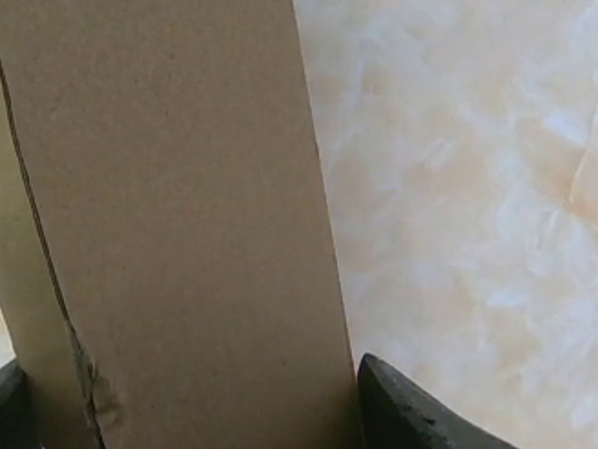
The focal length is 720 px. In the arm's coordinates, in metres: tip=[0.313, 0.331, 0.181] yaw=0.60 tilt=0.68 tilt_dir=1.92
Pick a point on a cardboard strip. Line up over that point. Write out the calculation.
Cardboard strip: pixel (172, 292)
Where the gripper would land: (206, 376)
Error right in the picture ≈ -0.011 m
Error up in the picture ≈ 0.026 m
Picture right, in the arm's axes = (cos(yaw), sin(yaw)) = (cos(0.60), sin(0.60)) = (0.825, 0.565)
Picture up, in the arm's axes = (-sin(yaw), cos(yaw)) = (-0.565, 0.825)
Move = error right × picture right + error up × picture up = -0.011 × (0.825, 0.565) + 0.026 × (-0.565, 0.825) = (-0.024, 0.015) m
Goal = tip + move = (0.313, 0.331) + (-0.024, 0.015) = (0.289, 0.346) m
Distance to move = √((-0.024)² + 0.015²) = 0.028 m
Lined up to begin with (within 0.02 m)? 0.028 ≥ 0.02, so no
